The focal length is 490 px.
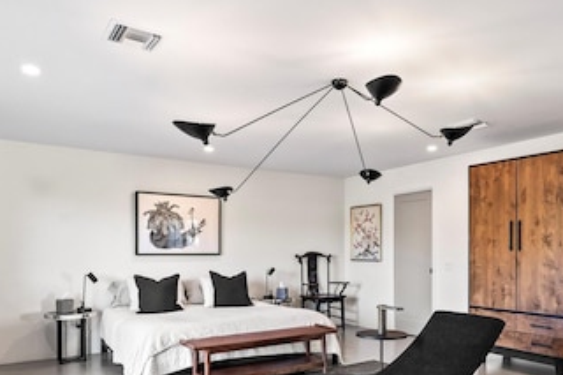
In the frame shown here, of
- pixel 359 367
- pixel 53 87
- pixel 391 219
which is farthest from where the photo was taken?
pixel 391 219

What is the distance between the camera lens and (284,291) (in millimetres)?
7158

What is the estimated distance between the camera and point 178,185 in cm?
692

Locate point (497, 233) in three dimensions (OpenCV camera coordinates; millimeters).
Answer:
(2331, 498, 5040)

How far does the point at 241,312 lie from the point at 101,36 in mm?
3235

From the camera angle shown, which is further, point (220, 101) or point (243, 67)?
point (220, 101)

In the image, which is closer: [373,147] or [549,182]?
[549,182]

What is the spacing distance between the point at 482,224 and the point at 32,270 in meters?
5.14

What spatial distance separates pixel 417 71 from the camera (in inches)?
137

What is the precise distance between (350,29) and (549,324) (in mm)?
3489

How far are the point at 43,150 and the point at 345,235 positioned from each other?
4583 millimetres

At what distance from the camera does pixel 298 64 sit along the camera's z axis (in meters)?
3.42

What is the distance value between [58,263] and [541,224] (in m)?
5.39

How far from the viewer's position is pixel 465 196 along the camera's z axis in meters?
6.18

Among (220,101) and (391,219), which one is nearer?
(220,101)

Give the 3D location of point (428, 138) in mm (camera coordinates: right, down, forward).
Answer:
(1663, -529, 5438)

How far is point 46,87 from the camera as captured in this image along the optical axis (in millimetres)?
4089

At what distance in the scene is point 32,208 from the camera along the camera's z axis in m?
6.02

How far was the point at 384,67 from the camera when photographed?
3426 millimetres

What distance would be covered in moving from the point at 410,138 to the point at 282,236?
2.94 meters

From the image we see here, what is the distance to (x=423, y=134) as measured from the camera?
5.29 m

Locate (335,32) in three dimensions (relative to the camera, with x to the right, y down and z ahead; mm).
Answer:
(330, -874, 2948)

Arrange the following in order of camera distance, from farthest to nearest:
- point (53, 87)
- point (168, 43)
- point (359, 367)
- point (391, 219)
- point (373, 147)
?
point (391, 219)
point (373, 147)
point (359, 367)
point (53, 87)
point (168, 43)
